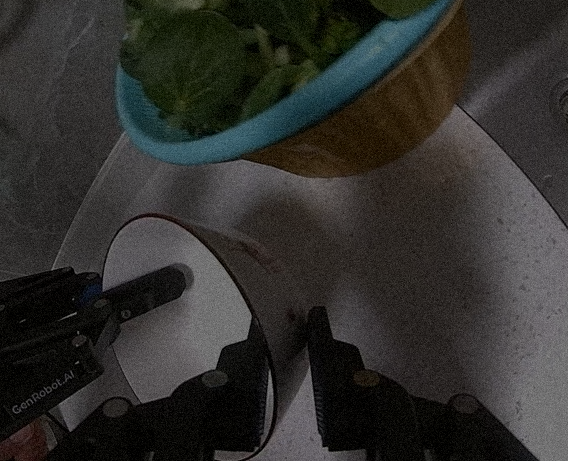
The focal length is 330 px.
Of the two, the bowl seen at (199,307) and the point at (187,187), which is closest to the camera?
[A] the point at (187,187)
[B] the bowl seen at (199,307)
B
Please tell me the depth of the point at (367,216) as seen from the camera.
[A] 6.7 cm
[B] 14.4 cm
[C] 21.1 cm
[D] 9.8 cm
C
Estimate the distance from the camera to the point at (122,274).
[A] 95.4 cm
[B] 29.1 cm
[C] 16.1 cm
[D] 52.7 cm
C
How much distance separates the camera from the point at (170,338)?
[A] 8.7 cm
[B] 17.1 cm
B
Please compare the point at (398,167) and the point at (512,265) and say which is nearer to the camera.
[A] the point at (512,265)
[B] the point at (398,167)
A
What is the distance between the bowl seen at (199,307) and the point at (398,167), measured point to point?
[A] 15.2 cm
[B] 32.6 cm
A
